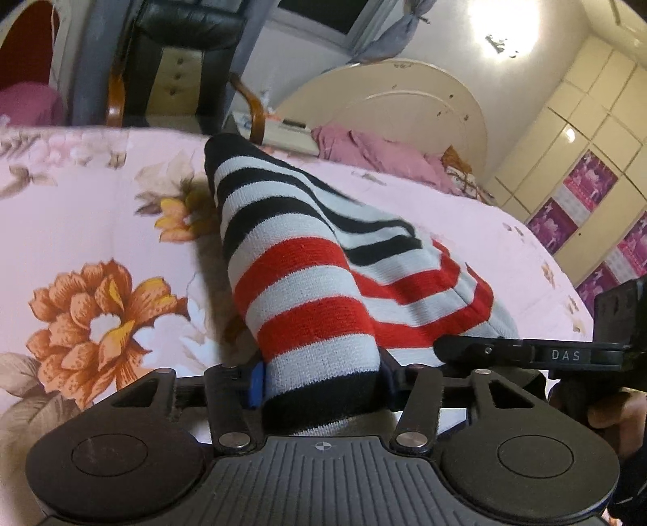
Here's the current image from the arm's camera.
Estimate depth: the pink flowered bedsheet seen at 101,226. The depth is 16 centimetres.
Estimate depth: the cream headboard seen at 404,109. The depth is 162 centimetres.
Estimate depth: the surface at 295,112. The depth is 144 centimetres.
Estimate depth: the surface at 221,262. The depth is 20 centimetres.
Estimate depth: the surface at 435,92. The depth is 157 centimetres.
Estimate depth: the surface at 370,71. The depth is 134 centimetres.
